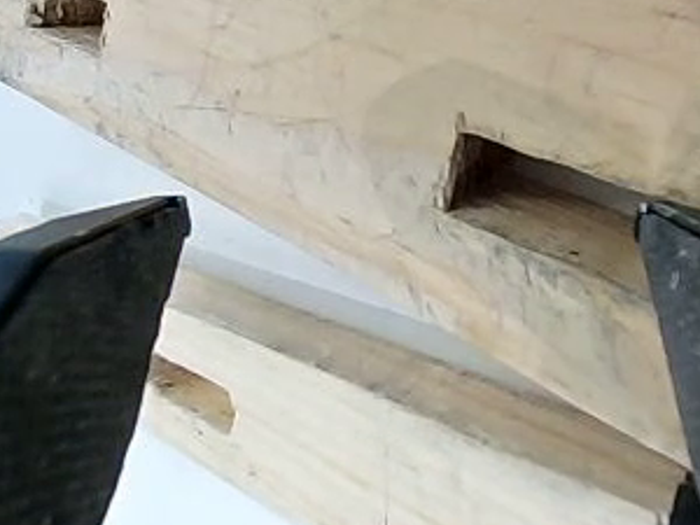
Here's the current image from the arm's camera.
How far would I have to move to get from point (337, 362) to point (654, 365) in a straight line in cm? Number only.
7.3
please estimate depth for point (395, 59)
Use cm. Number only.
11.3
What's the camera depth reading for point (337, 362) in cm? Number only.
15.0
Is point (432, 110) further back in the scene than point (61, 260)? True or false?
True.
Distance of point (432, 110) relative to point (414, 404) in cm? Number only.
5.7
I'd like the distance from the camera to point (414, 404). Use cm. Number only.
13.6
